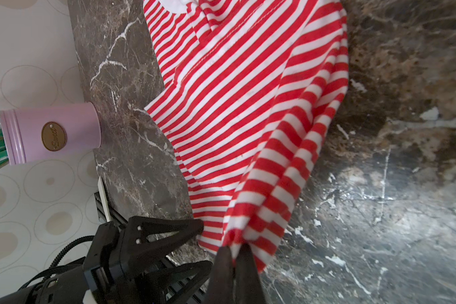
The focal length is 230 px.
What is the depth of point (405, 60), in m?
0.113
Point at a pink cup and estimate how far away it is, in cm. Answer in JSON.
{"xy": [49, 132], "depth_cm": 44.6}
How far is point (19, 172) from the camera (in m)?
0.540
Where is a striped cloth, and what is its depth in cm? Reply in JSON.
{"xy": [245, 14], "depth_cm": 16.7}
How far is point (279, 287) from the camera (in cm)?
19.9
